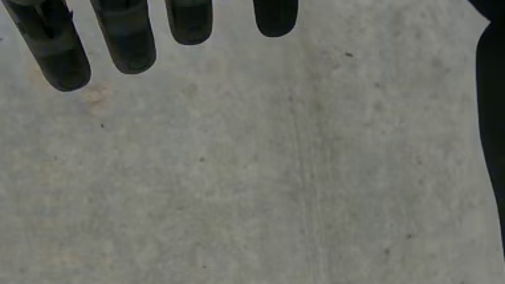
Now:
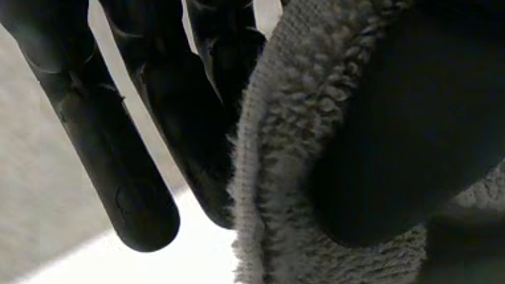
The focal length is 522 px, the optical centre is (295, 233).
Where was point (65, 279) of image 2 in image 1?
out of view
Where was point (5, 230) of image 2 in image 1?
out of view
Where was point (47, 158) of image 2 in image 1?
out of view
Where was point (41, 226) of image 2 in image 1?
out of view
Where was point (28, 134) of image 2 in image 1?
out of view
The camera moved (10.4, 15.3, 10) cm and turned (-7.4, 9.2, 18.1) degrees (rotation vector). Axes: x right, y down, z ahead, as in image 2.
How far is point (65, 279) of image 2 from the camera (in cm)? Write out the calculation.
In image 1: out of view, so can't triangulate
Estimated depth ≈ 53.2 cm
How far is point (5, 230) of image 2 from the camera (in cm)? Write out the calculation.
In image 1: out of view, so can't triangulate
Estimated depth ≈ 57.8 cm
